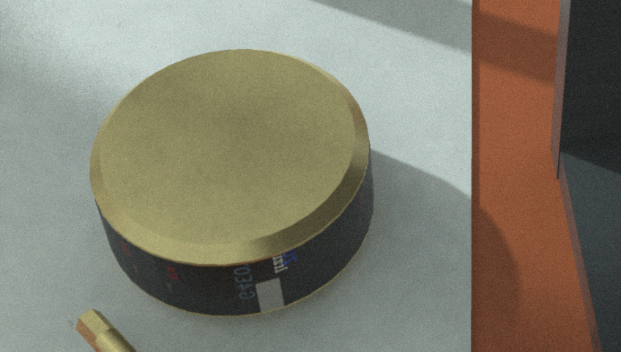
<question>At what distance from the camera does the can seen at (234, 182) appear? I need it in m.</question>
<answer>0.409 m</answer>
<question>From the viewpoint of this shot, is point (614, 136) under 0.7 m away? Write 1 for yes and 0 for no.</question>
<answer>1</answer>
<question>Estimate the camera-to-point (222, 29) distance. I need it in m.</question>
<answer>0.500 m</answer>
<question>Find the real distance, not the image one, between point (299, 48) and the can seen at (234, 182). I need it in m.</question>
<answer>0.096 m</answer>
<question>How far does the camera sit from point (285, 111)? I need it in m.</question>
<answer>0.424 m</answer>
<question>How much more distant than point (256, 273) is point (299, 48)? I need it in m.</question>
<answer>0.090 m</answer>
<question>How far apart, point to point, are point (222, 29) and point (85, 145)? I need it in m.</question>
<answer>0.068 m</answer>
